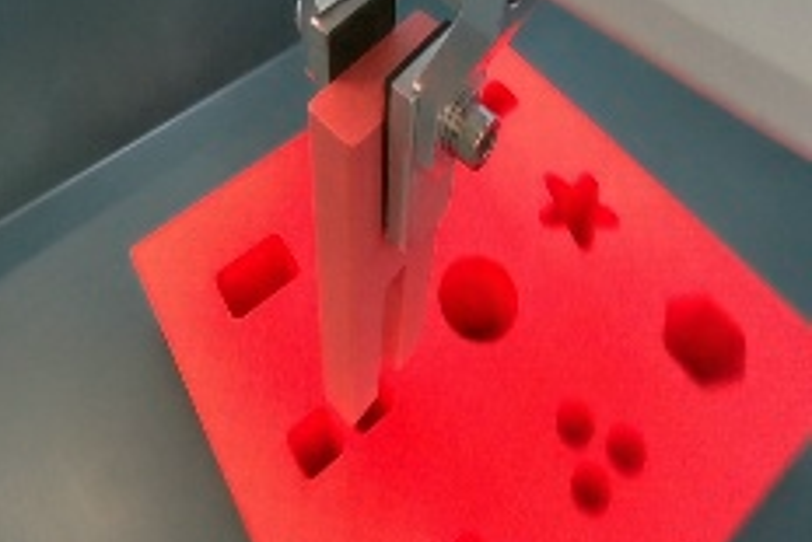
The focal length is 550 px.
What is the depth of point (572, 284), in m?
0.243
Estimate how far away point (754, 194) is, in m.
0.328
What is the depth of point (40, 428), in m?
0.275
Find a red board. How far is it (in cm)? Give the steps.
Pixel: (596, 396)
Edges: (246, 519), (771, 296)
Size in pixels = √((771 − 246)² + (519 − 296)²) = 570 px
Real size ≈ 23.3 cm
Depth = focal length × real size ÷ size in pixels = 550 × 23.3 ÷ 570 = 22.5 cm
